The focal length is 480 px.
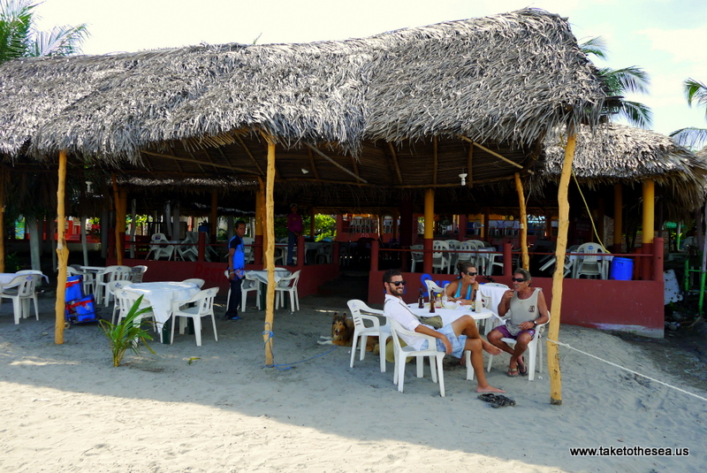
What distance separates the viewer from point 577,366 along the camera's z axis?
18.1 ft

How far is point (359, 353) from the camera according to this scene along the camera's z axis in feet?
18.7

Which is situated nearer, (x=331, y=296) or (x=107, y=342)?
(x=107, y=342)

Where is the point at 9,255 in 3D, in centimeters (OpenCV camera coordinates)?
(-922, 52, 1275)

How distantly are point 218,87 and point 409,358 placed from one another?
4.02 m

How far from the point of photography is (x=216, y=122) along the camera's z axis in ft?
16.6

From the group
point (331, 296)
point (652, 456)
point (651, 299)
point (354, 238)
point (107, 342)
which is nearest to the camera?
point (652, 456)

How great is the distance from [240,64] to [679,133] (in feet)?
57.4

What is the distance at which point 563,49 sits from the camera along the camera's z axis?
219 inches

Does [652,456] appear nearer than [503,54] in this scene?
Yes

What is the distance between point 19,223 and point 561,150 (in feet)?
53.8

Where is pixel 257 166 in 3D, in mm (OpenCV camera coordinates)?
(-1667, -1214, 8273)

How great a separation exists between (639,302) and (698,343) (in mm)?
1196

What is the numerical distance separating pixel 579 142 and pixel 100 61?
28.0 ft

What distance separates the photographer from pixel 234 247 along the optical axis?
7.21 metres

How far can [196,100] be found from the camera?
5.66m

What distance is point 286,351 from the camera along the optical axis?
5762 millimetres

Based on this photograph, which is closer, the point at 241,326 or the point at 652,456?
the point at 652,456

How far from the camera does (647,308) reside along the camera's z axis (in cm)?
757

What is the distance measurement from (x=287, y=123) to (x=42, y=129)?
11.0ft

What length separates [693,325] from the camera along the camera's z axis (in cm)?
871

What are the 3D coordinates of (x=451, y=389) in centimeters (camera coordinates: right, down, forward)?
(93, 146, 454)

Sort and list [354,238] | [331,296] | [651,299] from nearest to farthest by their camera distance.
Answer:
[651,299]
[331,296]
[354,238]
